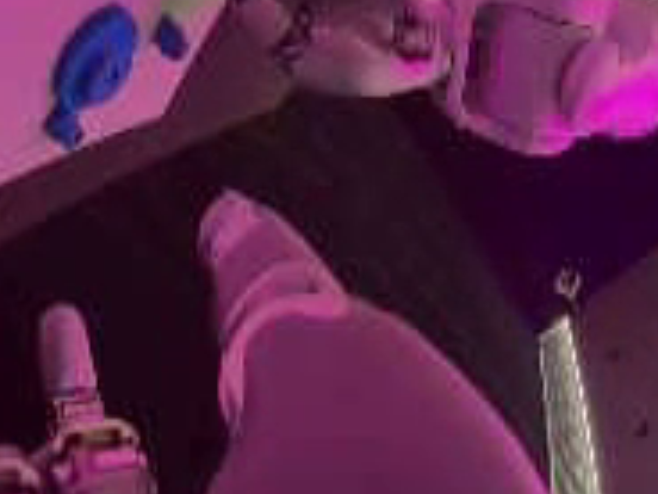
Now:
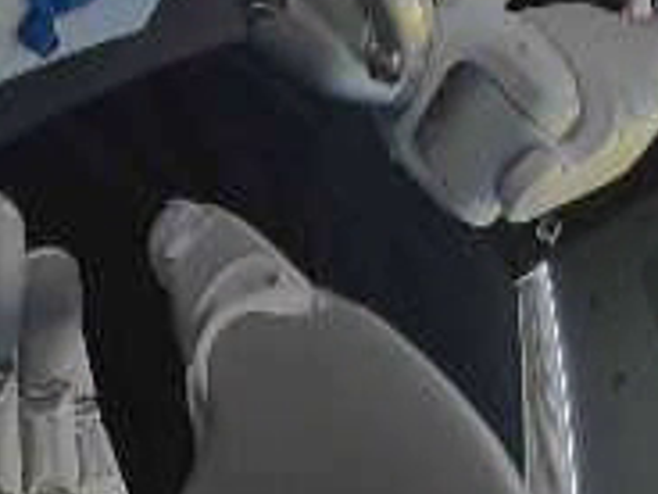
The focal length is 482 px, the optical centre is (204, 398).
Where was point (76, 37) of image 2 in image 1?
[100, 128]
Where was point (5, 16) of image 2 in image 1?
[33, 112]
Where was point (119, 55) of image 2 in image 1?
[142, 141]
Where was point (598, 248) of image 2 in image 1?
[618, 299]
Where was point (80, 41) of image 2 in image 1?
[103, 131]
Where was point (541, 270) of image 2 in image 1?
[563, 324]
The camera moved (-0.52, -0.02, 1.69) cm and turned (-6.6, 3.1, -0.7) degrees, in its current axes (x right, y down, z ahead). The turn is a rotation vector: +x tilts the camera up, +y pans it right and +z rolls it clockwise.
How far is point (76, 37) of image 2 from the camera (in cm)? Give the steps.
In image 1: (100, 128)
Lens distortion: too large to triangulate
Depth ≈ 30.4 cm
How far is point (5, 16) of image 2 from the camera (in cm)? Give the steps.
In image 1: (33, 112)
Lens distortion: too large to triangulate
Depth ≈ 22.1 cm
